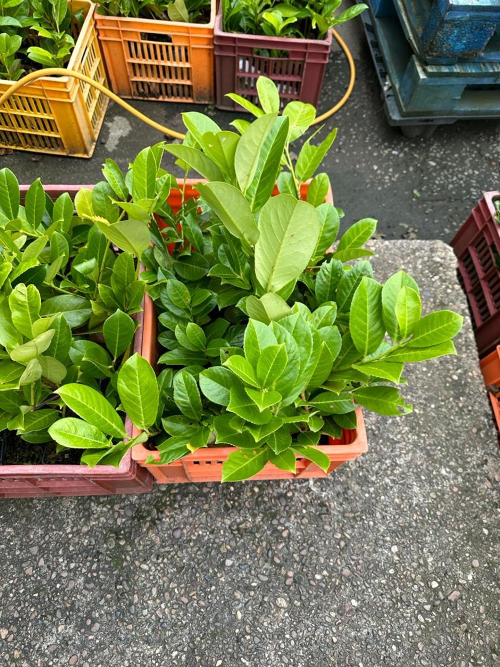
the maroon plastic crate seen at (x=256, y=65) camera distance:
2.0 m
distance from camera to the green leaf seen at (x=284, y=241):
0.8 m
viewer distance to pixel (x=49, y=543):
1.3 m
